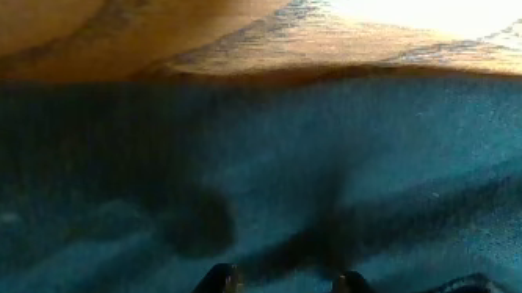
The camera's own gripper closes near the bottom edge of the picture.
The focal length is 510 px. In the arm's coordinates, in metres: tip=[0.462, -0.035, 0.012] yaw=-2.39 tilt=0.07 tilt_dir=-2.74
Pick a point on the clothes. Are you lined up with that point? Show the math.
Clothes: pixel (414, 173)
Where the gripper would land: (282, 259)
Offset right in the image ≈ 0.026 m
Offset up in the image ≈ 0.019 m
Image right, in the arm's axes = (cos(yaw), sin(yaw)) = (cos(-2.39), sin(-2.39)) = (-0.731, -0.683)
Image up, in the arm's axes = (-sin(yaw), cos(yaw)) = (0.683, -0.731)
Move = offset right * image right + offset up * image up = 0.026 * (-0.731, -0.683) + 0.019 * (0.683, -0.731) = (-0.006, -0.032) m
Target = tip + move = (0.462, -0.035) + (-0.006, -0.032) = (0.456, -0.067) m
Distance to move = sqrt((-0.006)^2 + (-0.032)^2) = 0.033 m
Lined up (within 0.02 m)? 0.033 >= 0.02, so no
